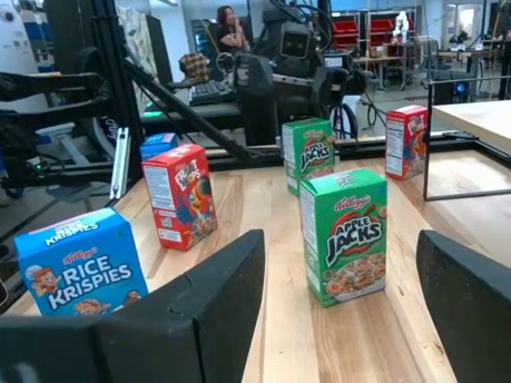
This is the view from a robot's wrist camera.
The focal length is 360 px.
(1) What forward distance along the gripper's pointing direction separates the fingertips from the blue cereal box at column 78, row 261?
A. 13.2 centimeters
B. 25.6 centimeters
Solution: A
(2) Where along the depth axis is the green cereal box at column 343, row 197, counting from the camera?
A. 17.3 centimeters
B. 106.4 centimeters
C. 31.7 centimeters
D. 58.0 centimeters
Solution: C
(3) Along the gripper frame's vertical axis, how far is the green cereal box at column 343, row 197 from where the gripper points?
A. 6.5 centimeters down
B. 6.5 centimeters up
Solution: A
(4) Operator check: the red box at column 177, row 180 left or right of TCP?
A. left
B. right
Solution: A
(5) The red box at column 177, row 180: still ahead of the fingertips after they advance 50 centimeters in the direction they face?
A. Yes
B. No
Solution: B
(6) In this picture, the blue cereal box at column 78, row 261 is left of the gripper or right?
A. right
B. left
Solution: B
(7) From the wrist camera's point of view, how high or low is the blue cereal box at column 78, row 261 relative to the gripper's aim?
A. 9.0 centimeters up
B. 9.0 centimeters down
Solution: B
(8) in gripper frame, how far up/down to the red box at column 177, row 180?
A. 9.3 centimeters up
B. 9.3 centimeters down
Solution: B
